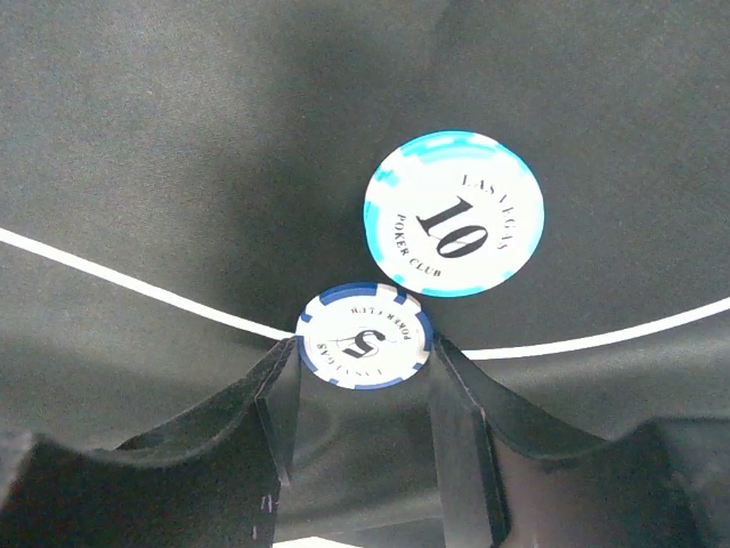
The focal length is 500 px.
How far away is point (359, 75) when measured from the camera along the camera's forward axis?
102mm

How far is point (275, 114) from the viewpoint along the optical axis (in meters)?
0.107

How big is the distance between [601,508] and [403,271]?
0.283ft

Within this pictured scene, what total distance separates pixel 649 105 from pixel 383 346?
0.286ft

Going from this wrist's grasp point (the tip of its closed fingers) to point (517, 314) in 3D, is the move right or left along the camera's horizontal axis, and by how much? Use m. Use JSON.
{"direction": "right", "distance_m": 0.044}

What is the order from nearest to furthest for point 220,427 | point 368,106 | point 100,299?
point 220,427
point 368,106
point 100,299

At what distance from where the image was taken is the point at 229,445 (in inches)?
2.96

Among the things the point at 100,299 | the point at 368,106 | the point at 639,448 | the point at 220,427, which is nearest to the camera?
the point at 639,448

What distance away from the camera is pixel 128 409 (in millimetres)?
168

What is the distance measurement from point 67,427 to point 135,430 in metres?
0.025

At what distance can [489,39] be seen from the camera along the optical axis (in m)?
0.097

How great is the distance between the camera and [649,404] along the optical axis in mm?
159

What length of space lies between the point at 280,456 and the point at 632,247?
0.100 metres

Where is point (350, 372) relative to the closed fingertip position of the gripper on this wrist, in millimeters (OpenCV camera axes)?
(-4, 9, -2)

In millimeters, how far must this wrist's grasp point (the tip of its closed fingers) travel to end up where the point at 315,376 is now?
23

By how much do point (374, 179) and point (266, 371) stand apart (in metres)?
0.050

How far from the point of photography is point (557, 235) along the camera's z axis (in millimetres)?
124

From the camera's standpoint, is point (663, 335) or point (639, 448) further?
point (663, 335)

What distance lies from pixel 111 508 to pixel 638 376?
154mm

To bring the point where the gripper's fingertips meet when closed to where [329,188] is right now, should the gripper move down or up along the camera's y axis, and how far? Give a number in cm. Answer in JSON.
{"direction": "up", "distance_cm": 4.1}

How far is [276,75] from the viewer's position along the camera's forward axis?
4.03 inches

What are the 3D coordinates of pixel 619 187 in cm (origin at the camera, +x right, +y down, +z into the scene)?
(6.0, -2.0, 11.5)

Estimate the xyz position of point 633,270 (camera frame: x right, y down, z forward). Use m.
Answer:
(0.072, -0.001, 0.130)

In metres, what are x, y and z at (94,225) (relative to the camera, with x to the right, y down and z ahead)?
(-0.069, -0.012, 0.127)

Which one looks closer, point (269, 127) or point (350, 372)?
point (269, 127)

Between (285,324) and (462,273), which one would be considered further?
(285,324)

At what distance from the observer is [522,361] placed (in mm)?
154
